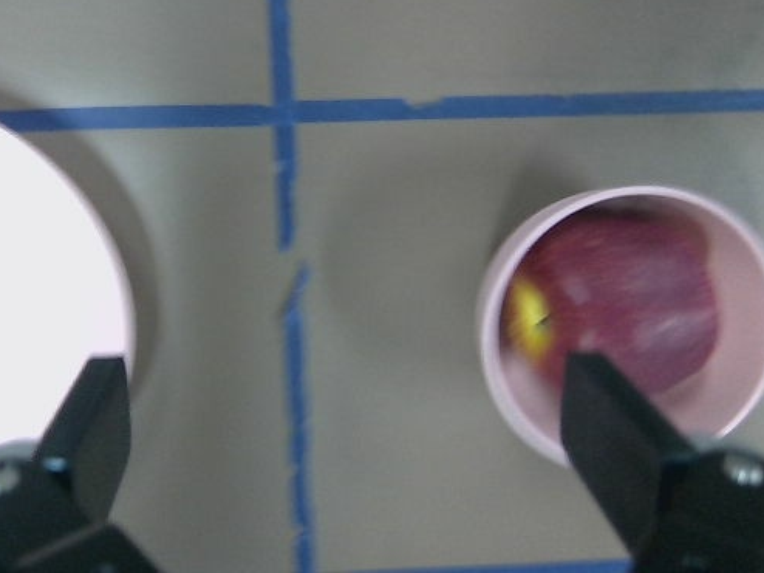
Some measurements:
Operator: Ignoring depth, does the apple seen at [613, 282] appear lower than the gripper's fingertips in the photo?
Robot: No.
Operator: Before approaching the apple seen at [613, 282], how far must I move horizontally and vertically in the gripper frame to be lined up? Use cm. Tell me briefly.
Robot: Move 11.5 cm to the right and 2.2 cm down.
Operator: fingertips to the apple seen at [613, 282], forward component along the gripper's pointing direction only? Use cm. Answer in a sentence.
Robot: The apple seen at [613, 282] lies ahead of the gripper tips, along the gripper axis, by 13.1 cm.
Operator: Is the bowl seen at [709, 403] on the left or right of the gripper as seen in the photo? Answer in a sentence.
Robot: The side of the gripper that the bowl seen at [709, 403] is on is the right.
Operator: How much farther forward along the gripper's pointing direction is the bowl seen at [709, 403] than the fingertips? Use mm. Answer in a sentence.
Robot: Depth-wise, along the approach, the bowl seen at [709, 403] lies in front of the fingers by 135 mm.
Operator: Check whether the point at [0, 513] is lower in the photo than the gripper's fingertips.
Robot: Yes.
